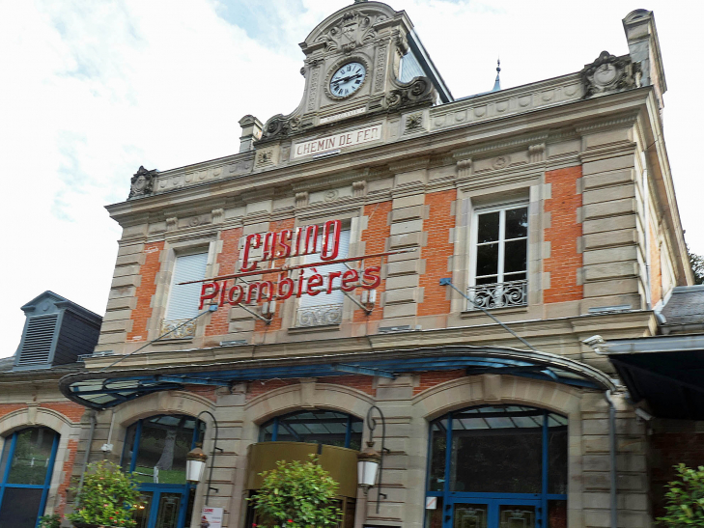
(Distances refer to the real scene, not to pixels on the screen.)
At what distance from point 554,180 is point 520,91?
195 cm

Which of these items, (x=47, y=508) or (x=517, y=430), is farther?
(x=47, y=508)

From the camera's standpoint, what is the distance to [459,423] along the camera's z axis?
11.7m

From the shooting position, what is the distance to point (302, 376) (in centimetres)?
1227

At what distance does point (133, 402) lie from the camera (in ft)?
48.5

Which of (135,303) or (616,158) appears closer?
(616,158)

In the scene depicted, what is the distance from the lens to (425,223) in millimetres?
13274

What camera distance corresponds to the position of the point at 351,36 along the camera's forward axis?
16.1 m

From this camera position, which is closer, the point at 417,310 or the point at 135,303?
the point at 417,310

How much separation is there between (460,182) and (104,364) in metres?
8.31

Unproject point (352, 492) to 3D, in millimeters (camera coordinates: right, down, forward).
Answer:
(0, 3594, 11625)

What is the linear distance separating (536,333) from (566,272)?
1.12 metres

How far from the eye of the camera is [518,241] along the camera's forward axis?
1252 cm

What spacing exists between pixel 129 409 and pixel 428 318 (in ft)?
21.3

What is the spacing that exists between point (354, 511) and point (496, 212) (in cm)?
555

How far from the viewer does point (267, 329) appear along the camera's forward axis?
45.9ft

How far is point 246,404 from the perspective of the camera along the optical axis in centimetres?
1337

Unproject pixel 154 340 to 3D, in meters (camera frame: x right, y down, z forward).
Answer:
(-4.06, 1.56, 15.17)

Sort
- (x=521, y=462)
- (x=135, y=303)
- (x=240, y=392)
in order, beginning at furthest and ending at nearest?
(x=135, y=303)
(x=240, y=392)
(x=521, y=462)

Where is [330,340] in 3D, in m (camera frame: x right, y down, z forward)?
(-0.37, 1.34, 12.96)

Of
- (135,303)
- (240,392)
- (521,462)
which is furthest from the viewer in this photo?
(135,303)

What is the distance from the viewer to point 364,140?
1461cm

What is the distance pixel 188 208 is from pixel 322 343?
16.7 ft
